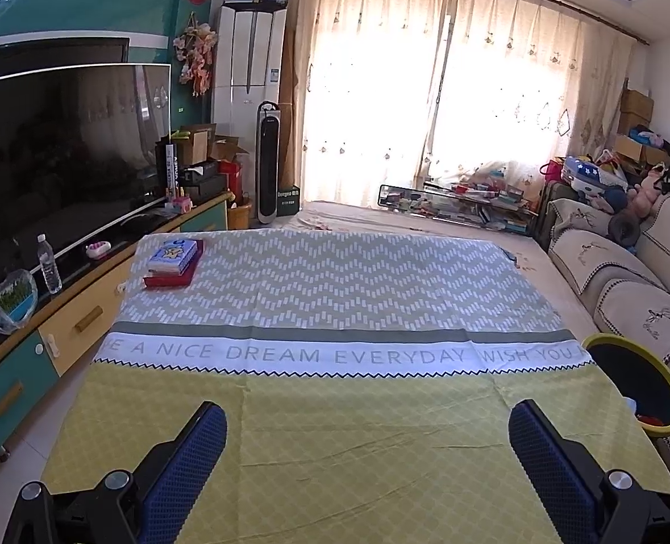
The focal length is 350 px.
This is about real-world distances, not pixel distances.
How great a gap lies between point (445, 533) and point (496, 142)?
2.99 meters

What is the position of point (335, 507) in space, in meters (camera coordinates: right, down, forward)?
(-0.002, 0.160, 0.201)

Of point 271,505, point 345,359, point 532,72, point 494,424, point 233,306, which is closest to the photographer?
point 271,505

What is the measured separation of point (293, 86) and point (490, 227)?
2.00 m

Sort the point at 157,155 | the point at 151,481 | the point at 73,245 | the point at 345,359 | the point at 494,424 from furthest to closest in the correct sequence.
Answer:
the point at 157,155, the point at 73,245, the point at 345,359, the point at 494,424, the point at 151,481

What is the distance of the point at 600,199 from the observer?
1.89 metres

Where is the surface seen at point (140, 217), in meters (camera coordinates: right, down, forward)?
(-1.073, -0.325, 1.704)

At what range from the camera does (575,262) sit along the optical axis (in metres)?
1.65

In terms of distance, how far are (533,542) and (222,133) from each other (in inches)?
108.56

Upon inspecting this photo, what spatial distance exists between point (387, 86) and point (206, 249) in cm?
261.7

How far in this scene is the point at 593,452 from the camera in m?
0.23

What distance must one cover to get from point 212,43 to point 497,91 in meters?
2.22

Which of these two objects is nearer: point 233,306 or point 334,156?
point 233,306

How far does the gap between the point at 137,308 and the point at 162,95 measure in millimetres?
1908

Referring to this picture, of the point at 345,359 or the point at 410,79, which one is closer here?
the point at 345,359

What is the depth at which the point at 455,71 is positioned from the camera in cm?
238.9

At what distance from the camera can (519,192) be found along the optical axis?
8.505ft

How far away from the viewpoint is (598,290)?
4.495 feet

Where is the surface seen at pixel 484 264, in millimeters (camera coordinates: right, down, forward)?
(247, -17, 546)

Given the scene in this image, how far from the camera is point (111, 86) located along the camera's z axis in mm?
1325

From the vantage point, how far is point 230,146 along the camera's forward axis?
2.28 m

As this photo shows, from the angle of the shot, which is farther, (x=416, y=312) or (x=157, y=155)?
(x=157, y=155)

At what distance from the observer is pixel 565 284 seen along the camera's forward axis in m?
1.74
